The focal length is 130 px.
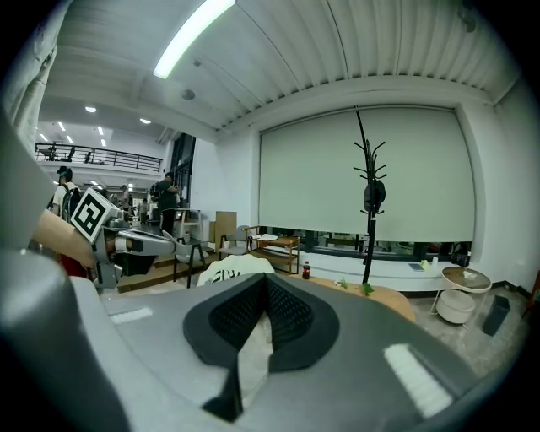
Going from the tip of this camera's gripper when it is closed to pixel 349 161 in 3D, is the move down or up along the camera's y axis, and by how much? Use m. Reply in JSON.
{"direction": "up", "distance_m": 0.709}

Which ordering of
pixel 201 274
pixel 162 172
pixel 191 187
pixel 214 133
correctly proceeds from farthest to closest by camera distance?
pixel 162 172 → pixel 191 187 → pixel 214 133 → pixel 201 274

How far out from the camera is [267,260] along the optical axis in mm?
1451

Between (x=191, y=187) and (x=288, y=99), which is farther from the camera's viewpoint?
(x=191, y=187)

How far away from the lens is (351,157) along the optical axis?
1.446m

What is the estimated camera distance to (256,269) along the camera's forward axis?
1350mm

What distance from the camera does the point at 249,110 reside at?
2.002 meters

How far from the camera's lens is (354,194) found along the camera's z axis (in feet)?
4.735

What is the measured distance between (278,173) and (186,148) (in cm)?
481.4

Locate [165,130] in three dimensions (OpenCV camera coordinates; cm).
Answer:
(-477.9, -383.9, 454.5)

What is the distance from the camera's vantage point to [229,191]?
241.4cm

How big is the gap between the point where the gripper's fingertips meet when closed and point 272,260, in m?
1.467

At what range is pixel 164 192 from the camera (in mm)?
2322

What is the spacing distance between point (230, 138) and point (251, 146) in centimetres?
70.3

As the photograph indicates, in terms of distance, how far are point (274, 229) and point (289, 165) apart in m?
1.326

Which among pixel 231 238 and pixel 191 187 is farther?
pixel 191 187

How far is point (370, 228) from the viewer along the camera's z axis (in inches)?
38.06

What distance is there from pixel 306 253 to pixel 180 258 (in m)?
1.714

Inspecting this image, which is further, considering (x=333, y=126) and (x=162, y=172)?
(x=162, y=172)

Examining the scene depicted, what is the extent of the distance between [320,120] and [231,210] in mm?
2168

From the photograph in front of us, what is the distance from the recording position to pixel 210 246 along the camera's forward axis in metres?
2.651

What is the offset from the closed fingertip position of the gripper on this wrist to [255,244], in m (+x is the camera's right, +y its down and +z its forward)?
(-0.170, 0.474, 1.880)

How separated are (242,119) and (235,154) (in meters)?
0.706

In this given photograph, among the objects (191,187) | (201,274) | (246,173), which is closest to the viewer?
(201,274)

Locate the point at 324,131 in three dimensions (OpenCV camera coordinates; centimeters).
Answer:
(85.9, -118.2, 162.3)

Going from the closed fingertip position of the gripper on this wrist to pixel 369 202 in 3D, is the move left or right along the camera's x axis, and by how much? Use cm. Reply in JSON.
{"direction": "right", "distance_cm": 96.0}

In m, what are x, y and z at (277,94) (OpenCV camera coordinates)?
(0.172, -1.843, 1.616)
